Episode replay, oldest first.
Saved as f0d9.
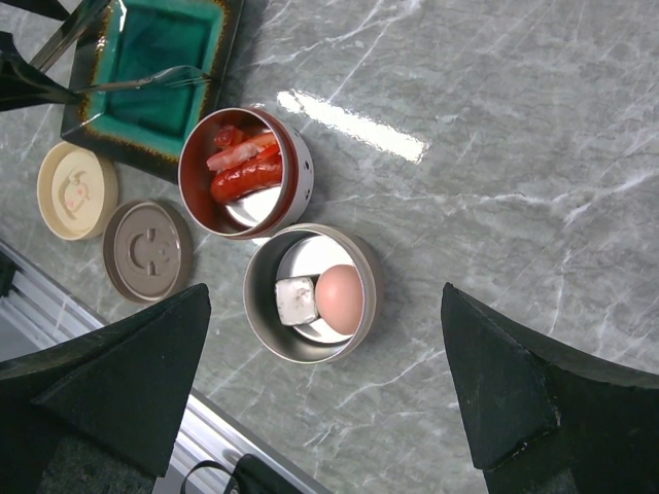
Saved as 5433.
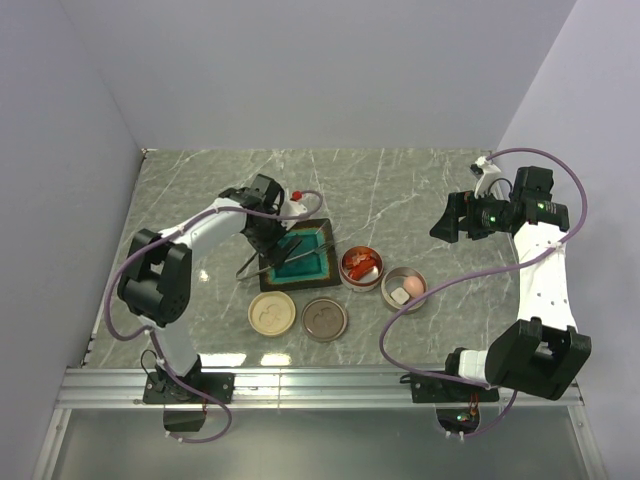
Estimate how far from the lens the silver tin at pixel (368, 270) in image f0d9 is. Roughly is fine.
Close to 316mm.
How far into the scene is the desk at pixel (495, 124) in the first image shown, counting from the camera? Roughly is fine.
Close to 319mm.
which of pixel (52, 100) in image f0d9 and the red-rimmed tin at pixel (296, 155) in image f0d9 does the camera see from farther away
My answer is pixel (52, 100) in image f0d9.
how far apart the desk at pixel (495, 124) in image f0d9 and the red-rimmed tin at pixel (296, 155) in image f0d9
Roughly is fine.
They're about 162mm apart.
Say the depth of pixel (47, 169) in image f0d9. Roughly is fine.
The depth is 490mm.
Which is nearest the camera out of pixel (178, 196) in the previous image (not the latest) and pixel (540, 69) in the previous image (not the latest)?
pixel (540, 69) in the previous image (not the latest)
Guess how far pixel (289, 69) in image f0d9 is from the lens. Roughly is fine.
Close to 383mm.
